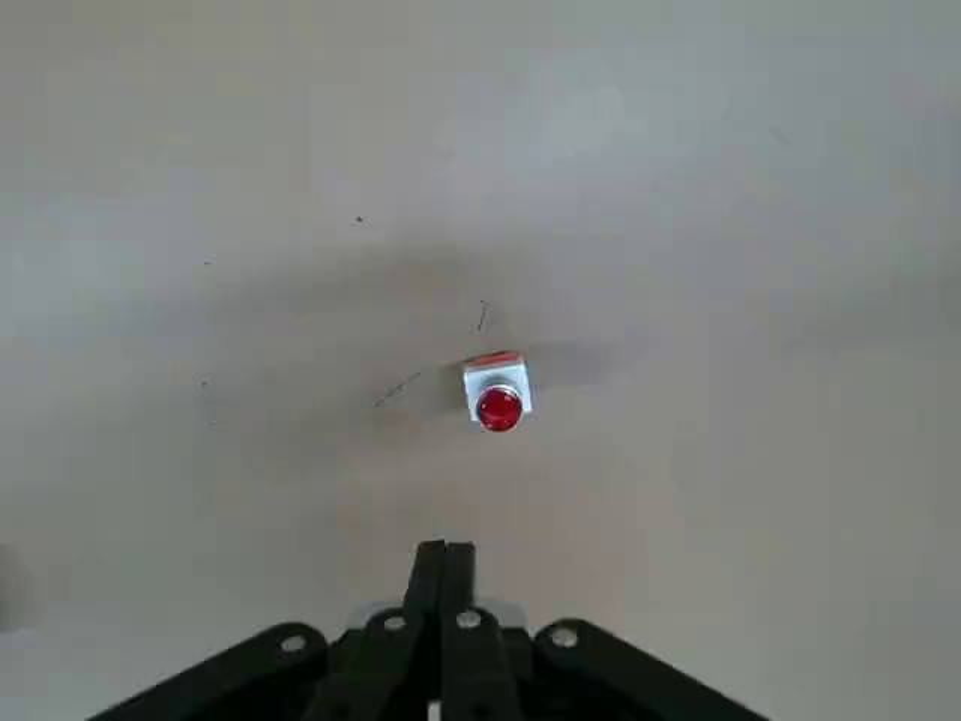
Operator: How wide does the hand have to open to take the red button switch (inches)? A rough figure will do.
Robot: 1
